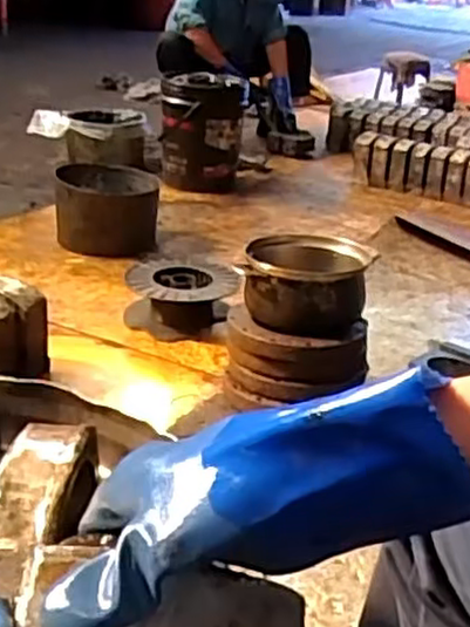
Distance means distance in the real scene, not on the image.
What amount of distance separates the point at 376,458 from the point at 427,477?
27 mm

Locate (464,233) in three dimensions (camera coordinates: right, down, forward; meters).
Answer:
(0.750, -0.260, 2.597)

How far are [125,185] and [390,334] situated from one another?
846 mm

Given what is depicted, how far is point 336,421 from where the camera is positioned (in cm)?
35.6

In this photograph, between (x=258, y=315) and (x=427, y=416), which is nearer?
(x=427, y=416)

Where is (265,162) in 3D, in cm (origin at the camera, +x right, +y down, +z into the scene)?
(11.1, -54.7, 292.2)

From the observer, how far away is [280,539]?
392mm

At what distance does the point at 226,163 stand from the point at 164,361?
1137mm

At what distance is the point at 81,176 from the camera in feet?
7.137

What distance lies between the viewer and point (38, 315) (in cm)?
155.3

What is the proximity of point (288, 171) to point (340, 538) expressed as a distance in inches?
101.44

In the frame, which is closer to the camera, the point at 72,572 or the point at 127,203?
the point at 72,572

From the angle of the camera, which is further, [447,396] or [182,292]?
[182,292]

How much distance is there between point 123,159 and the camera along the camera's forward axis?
2.853 m

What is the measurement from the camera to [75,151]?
9.277ft

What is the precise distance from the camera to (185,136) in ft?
8.405

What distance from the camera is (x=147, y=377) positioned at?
172.2 centimetres

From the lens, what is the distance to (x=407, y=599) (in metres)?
0.644

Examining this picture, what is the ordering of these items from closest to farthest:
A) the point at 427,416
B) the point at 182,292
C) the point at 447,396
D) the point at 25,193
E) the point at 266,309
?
the point at 427,416 → the point at 447,396 → the point at 266,309 → the point at 182,292 → the point at 25,193

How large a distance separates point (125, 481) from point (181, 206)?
2.101m

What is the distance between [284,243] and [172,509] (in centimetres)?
117.5

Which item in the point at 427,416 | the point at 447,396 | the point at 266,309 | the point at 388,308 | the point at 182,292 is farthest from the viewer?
the point at 388,308

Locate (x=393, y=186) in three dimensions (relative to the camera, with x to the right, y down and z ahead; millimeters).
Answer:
(568, -455, 2867)
